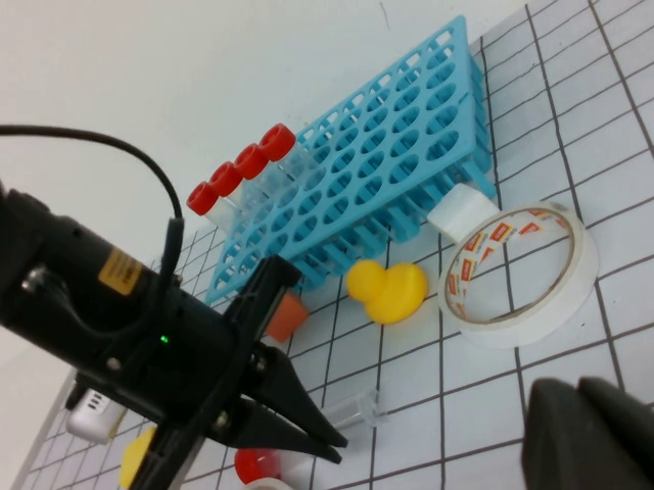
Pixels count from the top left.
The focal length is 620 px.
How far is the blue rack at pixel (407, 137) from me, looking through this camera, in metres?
~0.47 m.
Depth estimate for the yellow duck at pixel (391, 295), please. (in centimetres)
~41 cm.
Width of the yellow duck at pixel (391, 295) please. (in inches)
~2 in.
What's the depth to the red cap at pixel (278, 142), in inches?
~20 in.
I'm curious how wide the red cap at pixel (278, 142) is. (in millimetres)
~30 mm.
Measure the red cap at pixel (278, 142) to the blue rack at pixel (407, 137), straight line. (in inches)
~4 in.
